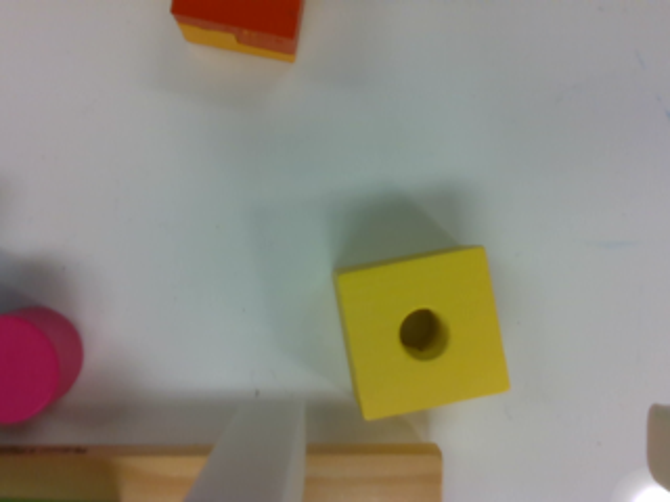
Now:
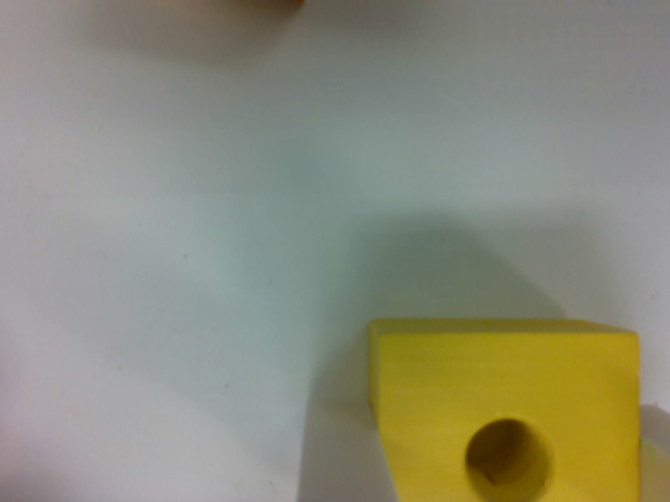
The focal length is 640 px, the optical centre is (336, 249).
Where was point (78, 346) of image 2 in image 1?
[161, 272]
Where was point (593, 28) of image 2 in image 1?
[491, 70]
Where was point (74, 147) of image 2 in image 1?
[157, 145]
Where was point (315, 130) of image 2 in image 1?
[311, 135]
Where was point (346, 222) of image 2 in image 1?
[331, 195]
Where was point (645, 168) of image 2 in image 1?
[523, 161]
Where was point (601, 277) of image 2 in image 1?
[493, 230]
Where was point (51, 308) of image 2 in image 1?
[144, 248]
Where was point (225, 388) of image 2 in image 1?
[254, 299]
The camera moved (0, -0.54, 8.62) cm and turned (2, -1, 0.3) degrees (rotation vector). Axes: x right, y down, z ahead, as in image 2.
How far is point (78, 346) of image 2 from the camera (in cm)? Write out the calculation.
Match in image 1: (161, 272)
Lens distortion: small
With the camera's turn undone = (161, 272) rotated by (-2, 1, -0.3) degrees = (173, 295)
Parallax in x = 173 − 78 = 95 px
Pixels from centre = 173 − 336 = -163 px
Depth = (focal length × move right − pixels from centre × move ahead) ÷ parallax = (640 × 0 − (-163) × 8.62) ÷ 95 = (0 − (-1405.06)) ÷ 95 = 1405.06 ÷ 95 = 14.8 cm
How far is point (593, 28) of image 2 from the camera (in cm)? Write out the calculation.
Match in image 1: (491, 70)
Lens distortion: small
With the camera's turn undone = (491, 70) rotated by (-2, 1, -0.3) degrees = (501, 92)
Parallax in x = 501 − 593 = -92 px
Pixels from centre = 501 − 336 = 165 px
Depth = (focal length × move right − pixels from centre × move ahead) ÷ parallax = (640 × 0 − 165 × 8.62) ÷ (-92) = (0 − 1422.3) ÷ (-92) = -1422.3 ÷ (-92) = 15.5 cm
